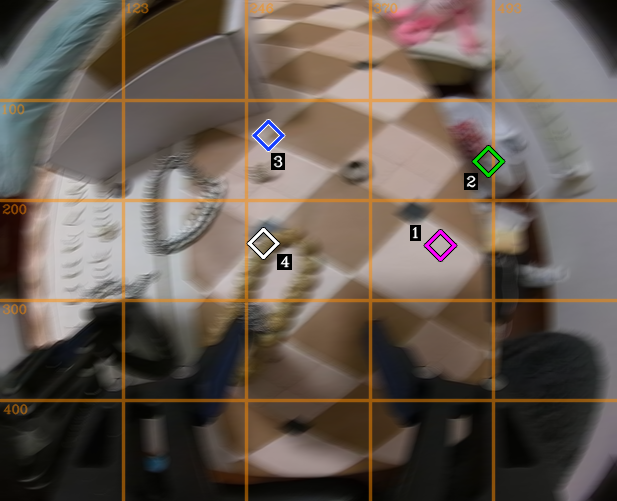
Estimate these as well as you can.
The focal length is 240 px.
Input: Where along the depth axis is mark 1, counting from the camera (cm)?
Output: about 12.1 cm
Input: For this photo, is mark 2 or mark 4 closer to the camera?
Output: mark 4
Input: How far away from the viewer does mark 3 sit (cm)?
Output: about 13.9 cm
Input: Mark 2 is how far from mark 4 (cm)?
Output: about 54.3 cm
